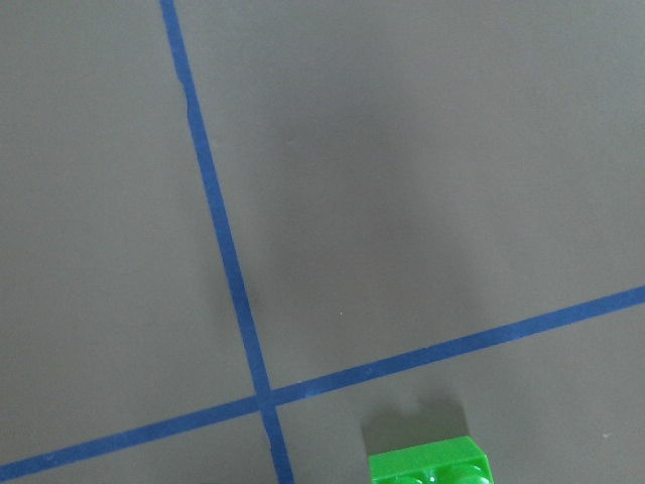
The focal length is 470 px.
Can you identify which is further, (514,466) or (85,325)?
(85,325)

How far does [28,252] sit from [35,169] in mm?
56

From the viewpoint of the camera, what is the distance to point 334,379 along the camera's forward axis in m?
0.292

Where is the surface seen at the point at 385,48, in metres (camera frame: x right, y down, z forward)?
(0.041, -0.129, 0.313)

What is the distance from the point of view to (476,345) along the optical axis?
11.44 inches

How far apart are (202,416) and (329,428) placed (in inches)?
3.15

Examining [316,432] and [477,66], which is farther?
[477,66]

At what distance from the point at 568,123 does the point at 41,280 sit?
360mm

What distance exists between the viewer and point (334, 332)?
0.295 m

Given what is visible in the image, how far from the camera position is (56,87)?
32.0 cm

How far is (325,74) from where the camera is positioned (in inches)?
12.32

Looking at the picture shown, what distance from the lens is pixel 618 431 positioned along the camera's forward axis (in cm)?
28.2

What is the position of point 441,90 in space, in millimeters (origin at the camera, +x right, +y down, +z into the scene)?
(78, -100, 309)

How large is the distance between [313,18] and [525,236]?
202 mm

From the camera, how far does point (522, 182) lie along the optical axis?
301mm

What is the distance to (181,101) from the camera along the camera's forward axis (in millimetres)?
315

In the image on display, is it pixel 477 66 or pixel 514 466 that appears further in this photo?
pixel 477 66

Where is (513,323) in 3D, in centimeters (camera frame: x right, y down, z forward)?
(11.9, 5.2, 29.1)

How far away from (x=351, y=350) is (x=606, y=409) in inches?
6.27

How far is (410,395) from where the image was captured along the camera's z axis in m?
0.289

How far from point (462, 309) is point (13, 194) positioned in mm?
306
